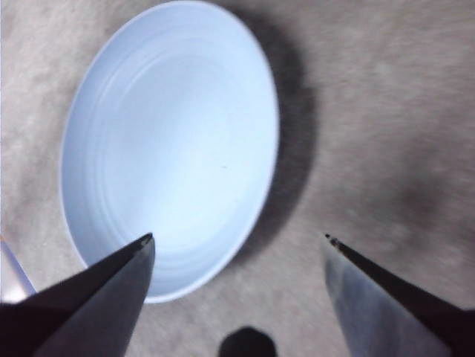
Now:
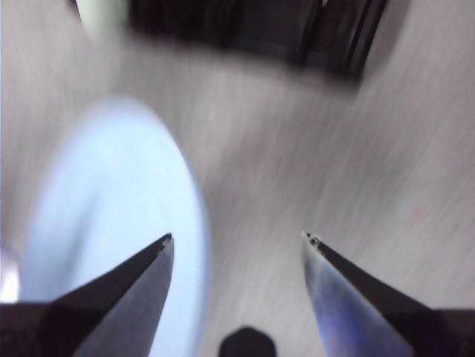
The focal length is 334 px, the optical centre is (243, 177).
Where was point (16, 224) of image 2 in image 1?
[24, 227]
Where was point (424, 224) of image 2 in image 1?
out of view
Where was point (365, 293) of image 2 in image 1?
on the gripper
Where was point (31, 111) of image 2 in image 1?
[62, 50]
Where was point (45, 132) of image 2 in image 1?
[74, 86]
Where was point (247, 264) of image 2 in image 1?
out of view
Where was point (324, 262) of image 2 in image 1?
on the gripper
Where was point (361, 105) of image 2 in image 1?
out of view
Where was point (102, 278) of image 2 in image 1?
on the gripper
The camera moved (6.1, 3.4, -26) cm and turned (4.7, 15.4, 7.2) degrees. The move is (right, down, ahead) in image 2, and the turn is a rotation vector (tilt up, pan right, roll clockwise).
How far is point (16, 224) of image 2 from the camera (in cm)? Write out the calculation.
Match in image 1: (24, 227)
Lens distortion: small
With the camera's turn undone = (24, 227) rotated by (-4.7, -15.4, -7.2) degrees = (-131, 315)
Parallax in x = -131 - 16 = -147 px
Pixels from centre = -131 - 243 = -374 px
Depth = (focal length · move right - pixels from centre · move ahead) / parallax = (334 · 6.1 - (-374) · (-26)) / (-147) = (2037.4 - 9724) / (-147) = -7686.6 / (-147) = 52.3 cm
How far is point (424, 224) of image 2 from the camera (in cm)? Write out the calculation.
Match in image 1: out of view, so can't triangulate
Depth by eye ≈ 35.3 cm
